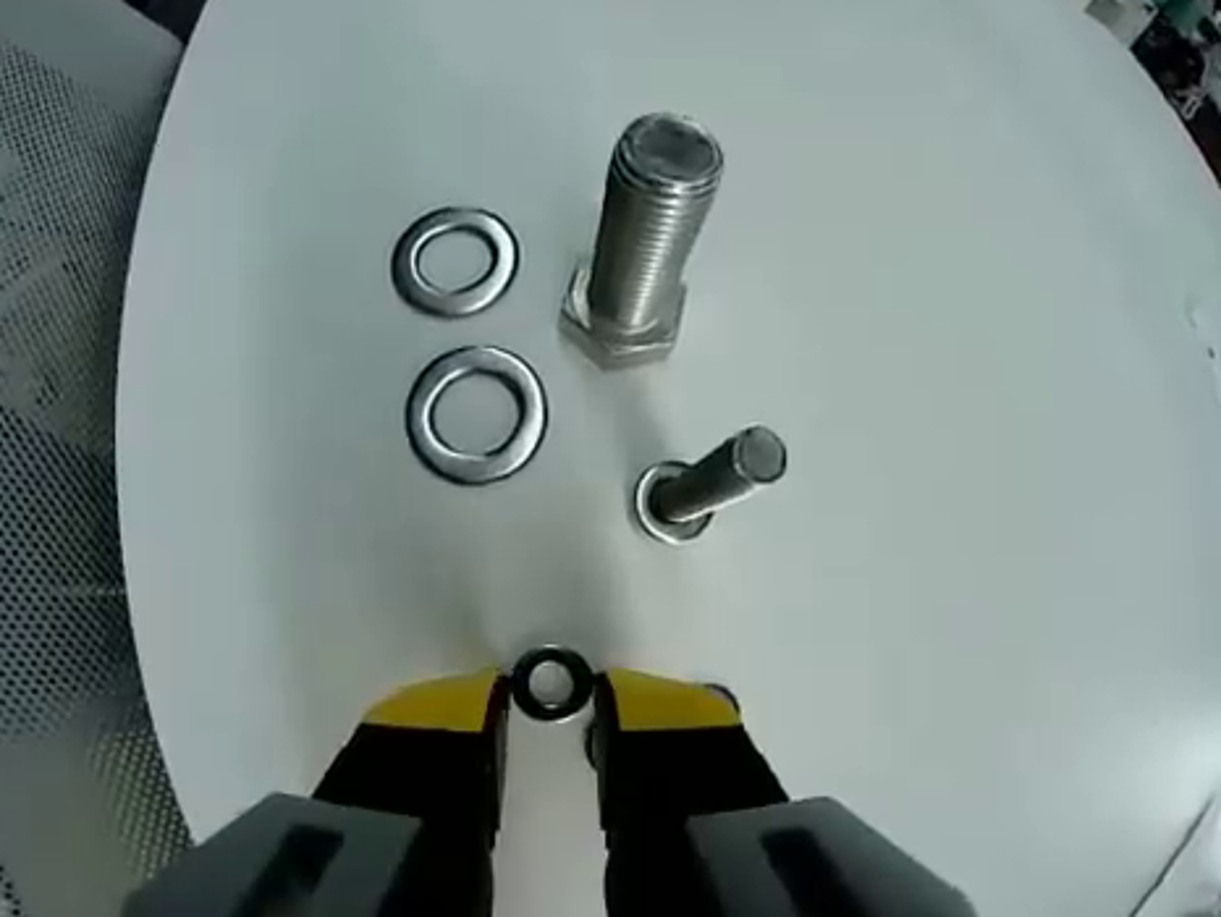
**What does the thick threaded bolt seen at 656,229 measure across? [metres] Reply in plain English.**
The breadth of the thick threaded bolt seen at 656,229 is about 0.018 meters.

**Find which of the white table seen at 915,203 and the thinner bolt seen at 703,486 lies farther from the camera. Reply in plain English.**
Depth comparison of the white table and the thinner bolt seen at 703,486: the farther is the white table.

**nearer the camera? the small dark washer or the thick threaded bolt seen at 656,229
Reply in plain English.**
Of the small dark washer and the thick threaded bolt seen at 656,229, the one in front from the camera's view is the thick threaded bolt.

